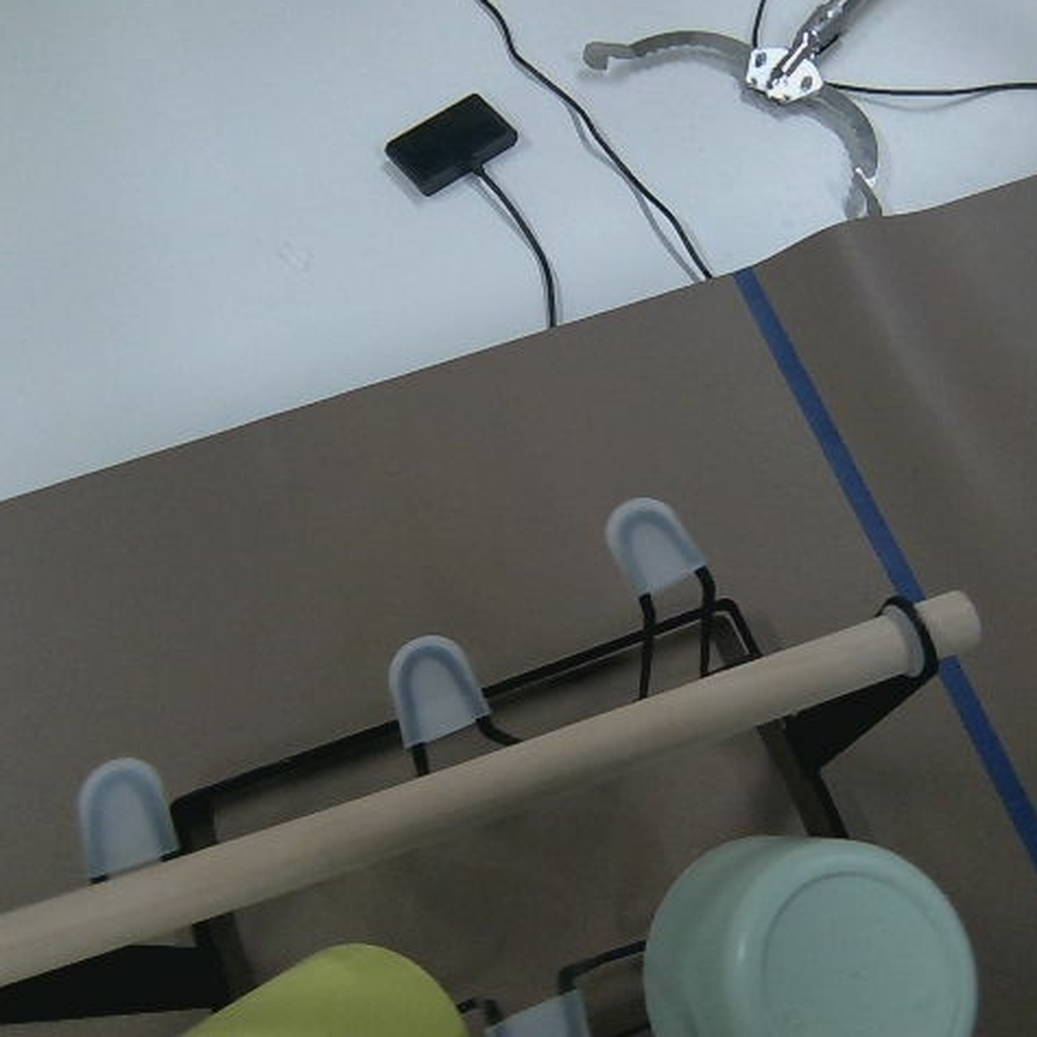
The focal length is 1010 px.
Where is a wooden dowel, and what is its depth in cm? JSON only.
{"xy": [31, 939], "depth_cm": 20.7}
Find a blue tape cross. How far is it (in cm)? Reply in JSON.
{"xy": [983, 732], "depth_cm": 40.0}
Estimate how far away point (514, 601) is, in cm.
42.3
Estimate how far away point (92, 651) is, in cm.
41.7
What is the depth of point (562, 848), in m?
0.383
